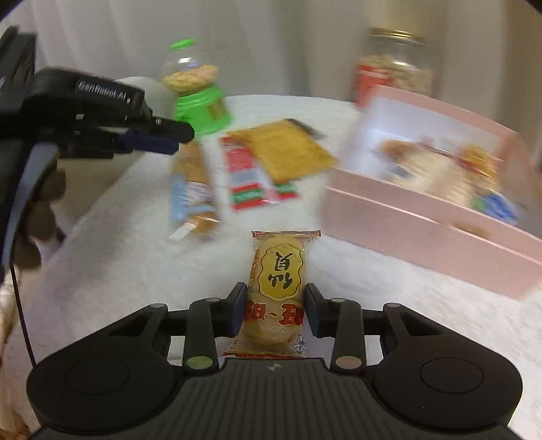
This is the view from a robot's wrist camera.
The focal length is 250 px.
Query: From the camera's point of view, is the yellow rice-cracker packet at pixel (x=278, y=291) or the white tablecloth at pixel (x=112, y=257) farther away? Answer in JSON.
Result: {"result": "white tablecloth"}
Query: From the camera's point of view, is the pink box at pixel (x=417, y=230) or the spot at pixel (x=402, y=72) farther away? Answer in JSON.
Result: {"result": "spot at pixel (x=402, y=72)"}
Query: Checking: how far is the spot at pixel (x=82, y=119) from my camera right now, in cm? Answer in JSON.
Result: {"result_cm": 12.4}
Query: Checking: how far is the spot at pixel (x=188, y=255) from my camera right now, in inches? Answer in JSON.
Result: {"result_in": 8.2}
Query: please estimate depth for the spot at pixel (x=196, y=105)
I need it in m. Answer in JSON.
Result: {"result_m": 0.311}
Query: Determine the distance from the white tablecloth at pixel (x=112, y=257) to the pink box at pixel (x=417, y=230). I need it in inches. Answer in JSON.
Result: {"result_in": 10.7}
